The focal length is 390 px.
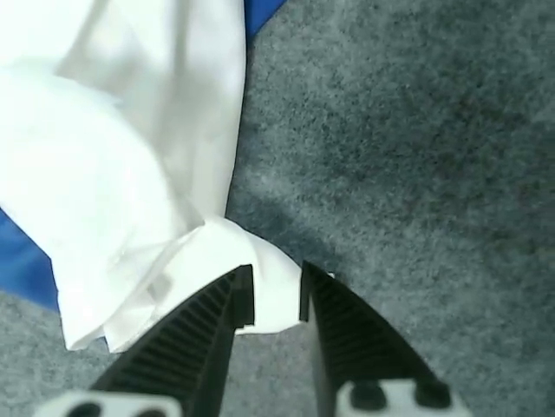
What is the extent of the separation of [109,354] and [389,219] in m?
0.159

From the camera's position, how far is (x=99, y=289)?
135 mm

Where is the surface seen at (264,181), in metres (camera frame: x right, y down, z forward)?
(-0.005, -0.013, 0.178)

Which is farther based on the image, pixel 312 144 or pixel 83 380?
pixel 83 380

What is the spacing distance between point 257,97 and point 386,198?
7.2 centimetres

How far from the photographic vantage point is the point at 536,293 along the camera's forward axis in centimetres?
18.8

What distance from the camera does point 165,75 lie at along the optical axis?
0.145 m

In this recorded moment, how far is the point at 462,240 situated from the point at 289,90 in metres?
0.104

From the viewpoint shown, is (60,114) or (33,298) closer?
(60,114)

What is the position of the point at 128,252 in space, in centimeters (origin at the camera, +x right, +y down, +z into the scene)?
(-4.9, 1.4, 13.0)

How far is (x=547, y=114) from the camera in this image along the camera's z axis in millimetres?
165

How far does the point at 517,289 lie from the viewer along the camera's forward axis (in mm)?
187

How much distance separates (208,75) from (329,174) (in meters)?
0.066

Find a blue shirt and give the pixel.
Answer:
(260, 10)

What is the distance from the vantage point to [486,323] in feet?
0.631

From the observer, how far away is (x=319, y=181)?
177 millimetres

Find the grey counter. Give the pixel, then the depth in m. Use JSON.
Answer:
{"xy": [416, 156], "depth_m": 0.172}

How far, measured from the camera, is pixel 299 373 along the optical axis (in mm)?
203

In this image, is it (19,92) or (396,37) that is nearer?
(19,92)

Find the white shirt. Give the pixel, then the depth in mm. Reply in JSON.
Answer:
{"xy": [130, 174], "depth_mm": 119}
